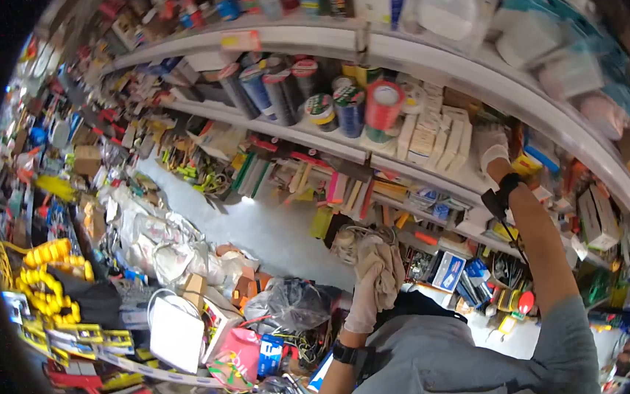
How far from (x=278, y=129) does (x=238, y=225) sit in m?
1.11

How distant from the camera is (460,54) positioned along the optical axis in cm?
18.4

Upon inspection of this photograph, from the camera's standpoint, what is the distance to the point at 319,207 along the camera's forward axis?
125.8 cm

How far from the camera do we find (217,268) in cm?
134.5

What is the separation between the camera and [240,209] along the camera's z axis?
5.084ft

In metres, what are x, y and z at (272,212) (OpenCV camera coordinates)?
(-0.275, 0.099, 1.435)

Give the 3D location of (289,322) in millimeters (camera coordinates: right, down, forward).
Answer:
(-124, 561, 902)

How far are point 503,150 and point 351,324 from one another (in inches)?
18.71

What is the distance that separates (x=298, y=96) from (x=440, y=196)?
55.8 centimetres

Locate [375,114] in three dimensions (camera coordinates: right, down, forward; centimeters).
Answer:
(12.0, -16.8, 42.6)

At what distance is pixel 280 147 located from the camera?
0.84 meters

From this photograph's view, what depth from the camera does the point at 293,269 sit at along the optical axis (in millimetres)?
1512

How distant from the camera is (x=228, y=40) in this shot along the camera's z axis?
0.31 meters

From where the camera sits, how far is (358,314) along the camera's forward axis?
369 millimetres

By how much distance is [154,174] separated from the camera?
6.440 ft

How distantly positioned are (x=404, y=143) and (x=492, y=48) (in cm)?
29.4
